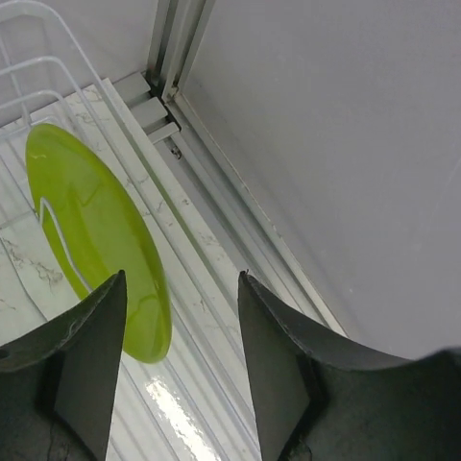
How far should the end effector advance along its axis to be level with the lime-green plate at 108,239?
About 3.4 centimetres along the axis.
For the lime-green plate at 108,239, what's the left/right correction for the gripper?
3.6 centimetres left, roughly.
